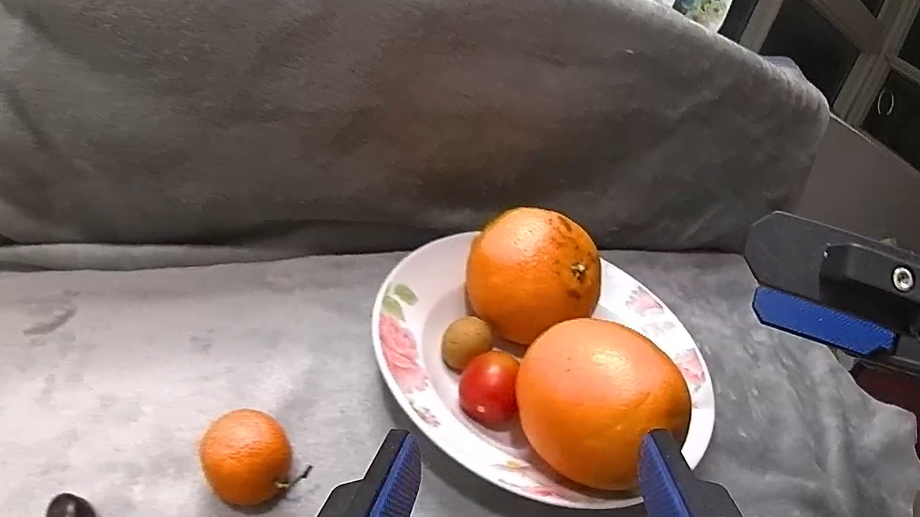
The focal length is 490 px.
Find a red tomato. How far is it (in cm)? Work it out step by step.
Location: (488, 382)
Opposite edges: (486, 422), (490, 351)
Apparent span = sqrt((490 - 486)^2 + (422 - 351)^2) = 71 px
Actual span ≈ 3.2 cm
Depth = focal length * actual span / apparent span = 490 * 3.2 / 71 = 22.1 cm
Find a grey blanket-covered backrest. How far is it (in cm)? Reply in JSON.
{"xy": [260, 65], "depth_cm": 17.7}
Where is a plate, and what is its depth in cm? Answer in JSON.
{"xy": [422, 293], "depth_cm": 24.7}
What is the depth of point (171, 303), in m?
0.20
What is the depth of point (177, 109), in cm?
17.1
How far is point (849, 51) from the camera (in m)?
1.36
